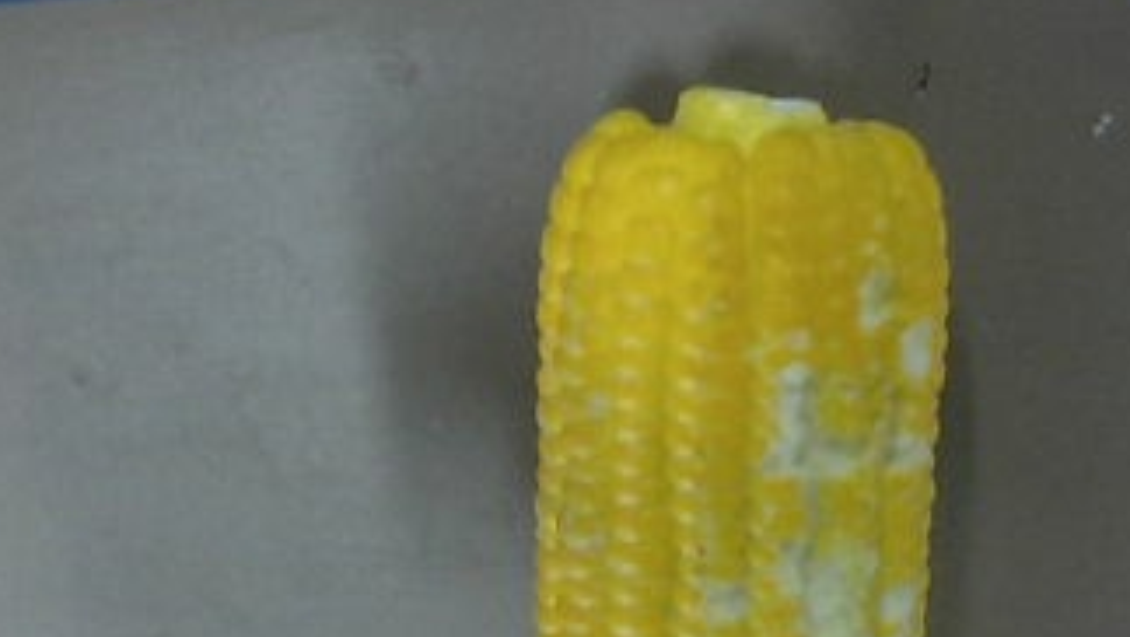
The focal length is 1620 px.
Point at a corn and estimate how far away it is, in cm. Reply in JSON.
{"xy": [739, 316], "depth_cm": 18.8}
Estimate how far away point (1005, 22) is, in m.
0.23
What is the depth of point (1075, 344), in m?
0.23
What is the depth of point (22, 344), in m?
0.23
